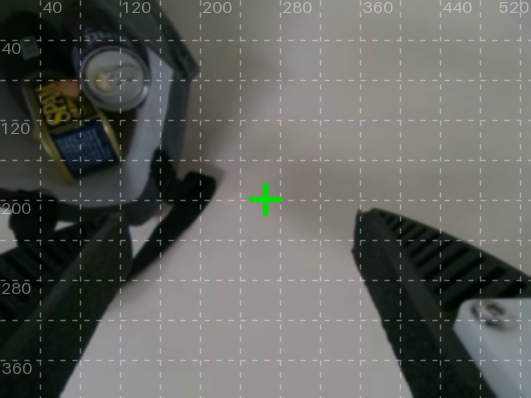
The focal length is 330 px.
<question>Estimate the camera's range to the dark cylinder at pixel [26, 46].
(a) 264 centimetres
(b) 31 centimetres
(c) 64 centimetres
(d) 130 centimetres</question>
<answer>b</answer>
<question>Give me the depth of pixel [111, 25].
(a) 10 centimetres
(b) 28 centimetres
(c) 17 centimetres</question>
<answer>b</answer>
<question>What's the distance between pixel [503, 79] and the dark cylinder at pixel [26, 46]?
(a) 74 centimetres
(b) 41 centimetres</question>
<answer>b</answer>
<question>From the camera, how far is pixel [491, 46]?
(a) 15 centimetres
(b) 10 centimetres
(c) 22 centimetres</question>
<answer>c</answer>
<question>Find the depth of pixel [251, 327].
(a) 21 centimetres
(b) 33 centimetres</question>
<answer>a</answer>
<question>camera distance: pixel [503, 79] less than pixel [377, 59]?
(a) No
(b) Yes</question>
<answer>b</answer>
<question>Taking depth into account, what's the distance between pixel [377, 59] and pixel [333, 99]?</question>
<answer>5 centimetres</answer>
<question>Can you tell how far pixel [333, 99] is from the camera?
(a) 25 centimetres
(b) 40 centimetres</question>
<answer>a</answer>
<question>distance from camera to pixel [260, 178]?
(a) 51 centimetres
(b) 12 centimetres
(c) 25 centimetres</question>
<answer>c</answer>
